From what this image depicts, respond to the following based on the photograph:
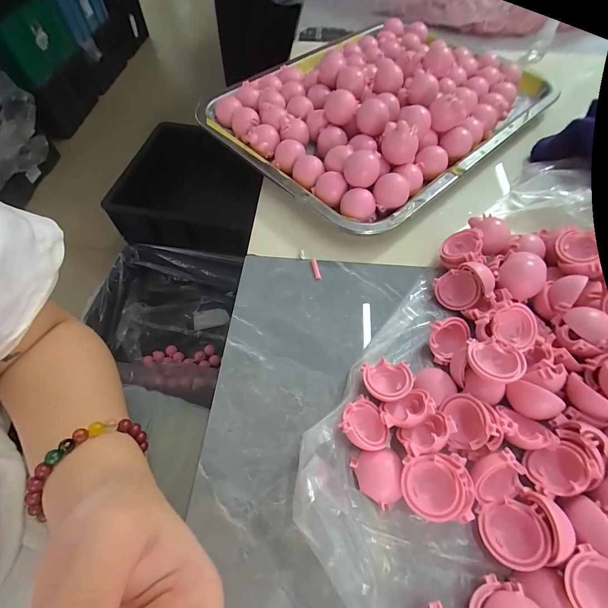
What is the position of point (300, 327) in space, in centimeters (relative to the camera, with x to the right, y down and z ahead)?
(-0.3, 1.7, 23.4)

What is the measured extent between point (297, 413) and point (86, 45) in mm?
2034

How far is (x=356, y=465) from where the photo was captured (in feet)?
0.593

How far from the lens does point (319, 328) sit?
9.23 inches

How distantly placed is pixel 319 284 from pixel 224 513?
0.528ft

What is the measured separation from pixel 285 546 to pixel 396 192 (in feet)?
0.841

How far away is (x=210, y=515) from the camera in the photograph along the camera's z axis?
0.576ft

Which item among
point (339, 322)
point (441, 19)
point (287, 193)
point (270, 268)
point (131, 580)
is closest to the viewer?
point (131, 580)

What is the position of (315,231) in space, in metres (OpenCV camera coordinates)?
(0.010, -0.060, 0.267)

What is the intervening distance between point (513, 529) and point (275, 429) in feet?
0.447

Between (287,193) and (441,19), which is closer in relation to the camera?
(287,193)

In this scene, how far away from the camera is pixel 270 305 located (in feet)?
0.797

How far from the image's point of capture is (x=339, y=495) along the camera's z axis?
16.1 cm

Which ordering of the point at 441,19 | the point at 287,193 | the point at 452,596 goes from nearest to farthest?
the point at 452,596
the point at 287,193
the point at 441,19

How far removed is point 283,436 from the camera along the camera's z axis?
196 mm

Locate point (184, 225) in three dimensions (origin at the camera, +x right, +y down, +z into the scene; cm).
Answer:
(-31.5, -20.6, 84.6)

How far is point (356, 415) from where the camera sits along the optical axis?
0.639 ft

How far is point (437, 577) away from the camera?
160mm

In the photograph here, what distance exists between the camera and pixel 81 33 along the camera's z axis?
145.0cm

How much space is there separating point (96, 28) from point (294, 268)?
203.7 cm

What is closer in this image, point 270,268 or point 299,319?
point 299,319

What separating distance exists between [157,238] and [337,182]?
2.517 ft

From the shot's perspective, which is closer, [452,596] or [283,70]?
[452,596]
